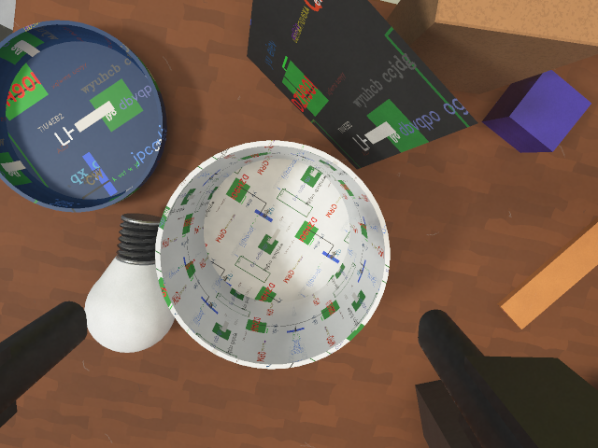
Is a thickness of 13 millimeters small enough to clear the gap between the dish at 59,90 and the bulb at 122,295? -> no
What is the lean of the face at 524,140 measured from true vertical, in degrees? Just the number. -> 0
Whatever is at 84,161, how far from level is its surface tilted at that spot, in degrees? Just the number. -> 0
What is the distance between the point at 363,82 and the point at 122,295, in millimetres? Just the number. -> 171
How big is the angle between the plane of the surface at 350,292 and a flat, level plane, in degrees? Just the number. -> 86
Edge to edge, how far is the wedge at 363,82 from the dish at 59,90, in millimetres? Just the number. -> 58
